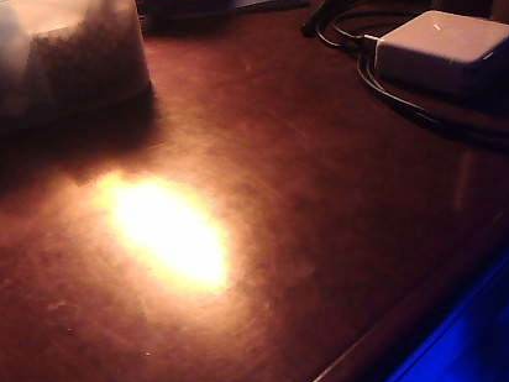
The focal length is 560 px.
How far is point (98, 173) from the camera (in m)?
0.34
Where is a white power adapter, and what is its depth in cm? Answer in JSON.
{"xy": [449, 53], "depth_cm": 38.8}
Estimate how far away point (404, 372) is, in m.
0.24
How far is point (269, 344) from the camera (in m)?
0.23
